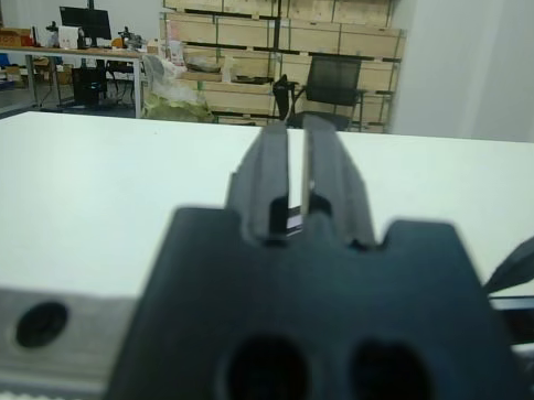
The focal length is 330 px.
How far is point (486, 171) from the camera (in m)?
0.557
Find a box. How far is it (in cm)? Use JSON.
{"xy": [7, 36], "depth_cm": 310.9}
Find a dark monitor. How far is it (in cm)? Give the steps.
Pixel: (93, 20)
Edges: (63, 24), (109, 28)
Size in the image = sqrt((109 - 63)^2 + (28 - 24)^2) = 46 px
Real size ≈ 46.9 cm
Depth = focal length * real size / size in the image = 330 * 46.9 / 46 = 336.5 cm
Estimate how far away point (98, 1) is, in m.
4.078
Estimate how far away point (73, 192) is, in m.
0.366
